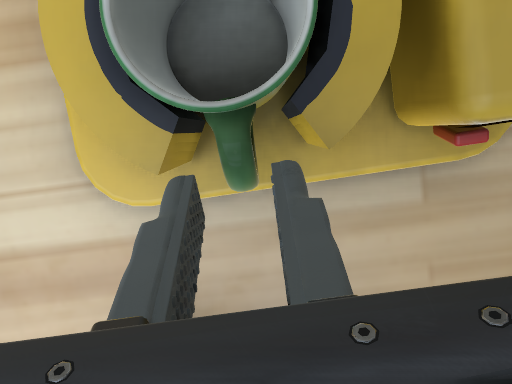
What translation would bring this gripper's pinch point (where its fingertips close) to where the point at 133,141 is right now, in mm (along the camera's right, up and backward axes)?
(-42, 20, -11)

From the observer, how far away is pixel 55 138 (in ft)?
0.954

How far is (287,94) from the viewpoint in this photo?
255 millimetres

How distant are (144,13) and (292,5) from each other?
68 mm

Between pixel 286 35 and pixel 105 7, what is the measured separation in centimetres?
11.3

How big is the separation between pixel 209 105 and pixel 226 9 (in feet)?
0.347

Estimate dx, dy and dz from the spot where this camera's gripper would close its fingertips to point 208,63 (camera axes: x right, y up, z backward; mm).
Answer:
(-20, 72, -82)

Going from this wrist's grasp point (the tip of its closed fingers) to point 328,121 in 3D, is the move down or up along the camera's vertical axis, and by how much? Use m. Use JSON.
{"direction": "up", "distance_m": 0.028}

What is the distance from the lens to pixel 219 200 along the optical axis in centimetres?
29.5

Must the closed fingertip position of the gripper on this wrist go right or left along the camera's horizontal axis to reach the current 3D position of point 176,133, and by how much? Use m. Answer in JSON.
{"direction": "left", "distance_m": 0.026}

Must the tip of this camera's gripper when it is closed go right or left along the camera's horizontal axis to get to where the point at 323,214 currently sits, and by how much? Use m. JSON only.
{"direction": "right", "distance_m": 0.026}

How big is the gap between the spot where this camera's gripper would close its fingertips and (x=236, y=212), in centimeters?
13.2

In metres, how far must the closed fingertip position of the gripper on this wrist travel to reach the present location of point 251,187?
0.030

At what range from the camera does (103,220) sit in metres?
0.298

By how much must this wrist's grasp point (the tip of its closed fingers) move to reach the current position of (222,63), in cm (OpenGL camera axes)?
(-1.2, 7.2, -8.2)

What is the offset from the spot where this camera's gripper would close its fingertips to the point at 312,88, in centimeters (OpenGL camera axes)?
(2.9, 4.0, -0.6)

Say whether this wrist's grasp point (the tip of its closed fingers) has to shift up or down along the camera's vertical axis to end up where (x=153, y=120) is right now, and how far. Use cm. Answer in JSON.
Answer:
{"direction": "up", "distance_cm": 2.8}

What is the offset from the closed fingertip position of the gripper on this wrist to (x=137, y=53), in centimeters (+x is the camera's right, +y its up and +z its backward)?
(-4.2, 5.7, -1.7)

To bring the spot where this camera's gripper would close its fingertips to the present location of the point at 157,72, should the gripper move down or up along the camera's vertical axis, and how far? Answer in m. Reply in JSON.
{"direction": "up", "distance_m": 0.055}

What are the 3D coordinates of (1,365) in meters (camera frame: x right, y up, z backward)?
(-0.044, -0.030, -0.075)
